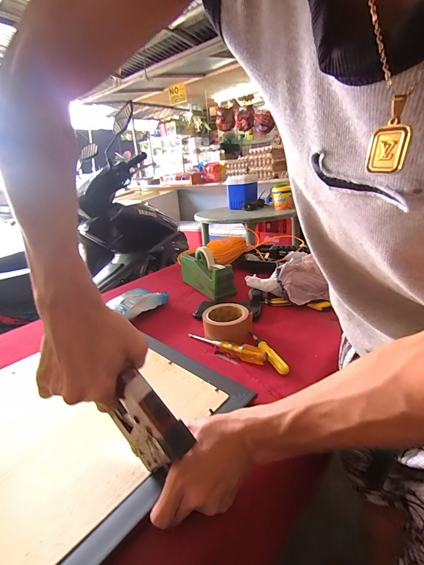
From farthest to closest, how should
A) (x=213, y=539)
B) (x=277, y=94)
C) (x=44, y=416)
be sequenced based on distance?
(x=44, y=416) > (x=213, y=539) > (x=277, y=94)

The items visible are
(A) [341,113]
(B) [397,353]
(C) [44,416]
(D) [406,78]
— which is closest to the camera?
(D) [406,78]

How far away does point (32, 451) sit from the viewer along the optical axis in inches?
14.33

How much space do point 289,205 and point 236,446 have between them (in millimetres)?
2189

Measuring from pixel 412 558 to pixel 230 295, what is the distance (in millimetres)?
561

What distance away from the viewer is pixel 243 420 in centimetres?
28.8

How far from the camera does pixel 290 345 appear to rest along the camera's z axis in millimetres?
561

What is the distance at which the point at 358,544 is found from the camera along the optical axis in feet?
2.585

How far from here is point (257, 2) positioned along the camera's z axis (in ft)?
0.507

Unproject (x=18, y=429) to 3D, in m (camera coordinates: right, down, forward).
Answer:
(-0.275, 0.208, 0.398)

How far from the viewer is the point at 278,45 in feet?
0.530

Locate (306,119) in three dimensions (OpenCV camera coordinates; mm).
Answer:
(60, -104, 176)

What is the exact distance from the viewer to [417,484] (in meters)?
0.358

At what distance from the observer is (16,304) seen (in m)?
1.303

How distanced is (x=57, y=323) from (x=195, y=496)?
202mm

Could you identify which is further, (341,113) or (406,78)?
(341,113)

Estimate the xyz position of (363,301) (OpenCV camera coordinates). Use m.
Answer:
(0.159, 0.020, 0.295)

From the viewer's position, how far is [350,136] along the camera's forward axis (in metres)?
0.153

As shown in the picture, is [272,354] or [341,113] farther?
[272,354]

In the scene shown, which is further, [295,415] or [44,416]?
[44,416]

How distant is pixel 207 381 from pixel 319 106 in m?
0.401

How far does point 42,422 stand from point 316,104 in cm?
49.3
